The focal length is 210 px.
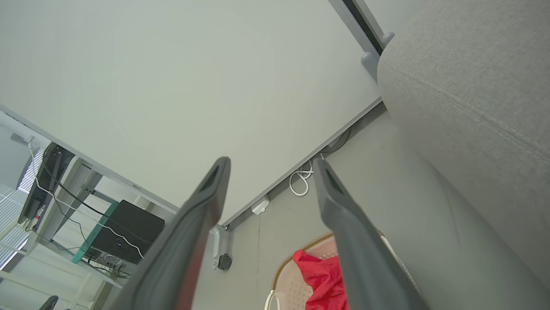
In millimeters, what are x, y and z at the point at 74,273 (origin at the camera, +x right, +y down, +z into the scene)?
(-1918, 1154, 1901)

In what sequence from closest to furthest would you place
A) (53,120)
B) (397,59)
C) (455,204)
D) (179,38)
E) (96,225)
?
(397,59) < (455,204) < (179,38) < (53,120) < (96,225)

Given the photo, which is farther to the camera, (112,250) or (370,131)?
(112,250)

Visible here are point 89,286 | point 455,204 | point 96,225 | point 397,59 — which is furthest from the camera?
point 89,286

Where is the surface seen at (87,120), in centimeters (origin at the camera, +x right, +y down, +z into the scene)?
(-64.9, -11.5, 70.7)

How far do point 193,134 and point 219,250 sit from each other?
0.54 metres

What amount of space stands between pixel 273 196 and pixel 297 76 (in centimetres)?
56.8

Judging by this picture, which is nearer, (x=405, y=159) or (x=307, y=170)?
(x=405, y=159)

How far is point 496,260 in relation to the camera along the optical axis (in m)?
0.36

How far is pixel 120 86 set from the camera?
65.8 cm

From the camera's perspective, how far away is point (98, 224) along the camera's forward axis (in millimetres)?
1485

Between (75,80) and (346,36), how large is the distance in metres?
0.86

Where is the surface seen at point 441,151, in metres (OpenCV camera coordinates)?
(0.237, -0.003, 0.289)

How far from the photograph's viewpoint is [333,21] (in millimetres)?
606

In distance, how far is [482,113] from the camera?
0.653 feet

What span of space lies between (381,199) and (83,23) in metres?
0.98

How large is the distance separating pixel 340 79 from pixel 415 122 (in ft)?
1.38

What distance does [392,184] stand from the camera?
606 millimetres

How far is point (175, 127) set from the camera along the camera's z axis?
0.75 m

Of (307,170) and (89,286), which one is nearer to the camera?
(307,170)

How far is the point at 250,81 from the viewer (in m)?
0.68

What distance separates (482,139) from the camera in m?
0.20

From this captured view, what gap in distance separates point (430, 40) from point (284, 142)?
0.57 meters
